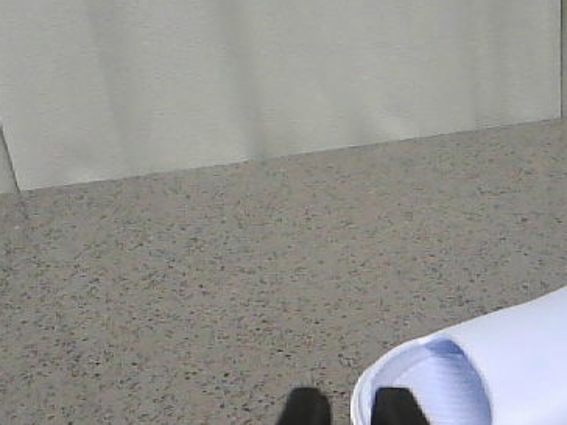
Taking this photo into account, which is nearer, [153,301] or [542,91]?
[153,301]

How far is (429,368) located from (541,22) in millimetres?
365

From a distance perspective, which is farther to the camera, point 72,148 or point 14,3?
point 72,148

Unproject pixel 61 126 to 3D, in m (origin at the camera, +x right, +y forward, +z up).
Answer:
(-0.163, 0.588, 0.063)

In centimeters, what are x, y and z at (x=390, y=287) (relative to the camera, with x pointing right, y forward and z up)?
(6.1, 43.4, -4.3)

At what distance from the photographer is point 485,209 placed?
1.641 feet

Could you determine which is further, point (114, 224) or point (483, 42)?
point (483, 42)

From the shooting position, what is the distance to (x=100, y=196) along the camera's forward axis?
586 millimetres

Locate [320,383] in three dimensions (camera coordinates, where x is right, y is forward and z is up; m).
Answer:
(0.018, 0.368, -0.082)

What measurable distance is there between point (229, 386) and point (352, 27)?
1.025ft

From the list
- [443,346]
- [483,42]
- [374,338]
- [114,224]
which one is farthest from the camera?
[483,42]

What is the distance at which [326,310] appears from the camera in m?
0.422

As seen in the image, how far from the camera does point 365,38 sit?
582 mm

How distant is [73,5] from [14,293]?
20.4cm

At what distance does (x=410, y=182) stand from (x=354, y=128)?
0.088 meters

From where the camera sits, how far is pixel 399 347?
1.064ft

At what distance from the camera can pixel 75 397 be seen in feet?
1.259

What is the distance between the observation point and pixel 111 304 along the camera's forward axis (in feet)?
1.489

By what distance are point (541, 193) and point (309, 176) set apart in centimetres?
17.0

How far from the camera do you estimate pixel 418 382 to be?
0.317 m

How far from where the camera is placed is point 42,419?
1.224ft

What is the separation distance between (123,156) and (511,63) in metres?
0.312

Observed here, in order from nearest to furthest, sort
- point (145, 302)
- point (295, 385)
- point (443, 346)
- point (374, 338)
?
point (443, 346) → point (295, 385) → point (374, 338) → point (145, 302)
